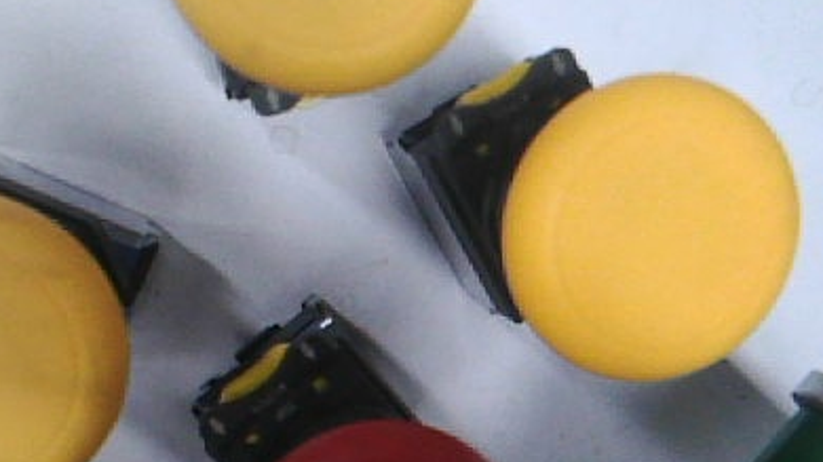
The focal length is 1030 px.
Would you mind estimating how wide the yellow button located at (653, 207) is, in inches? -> 1.5 in.
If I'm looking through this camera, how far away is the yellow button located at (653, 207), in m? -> 0.127 m.
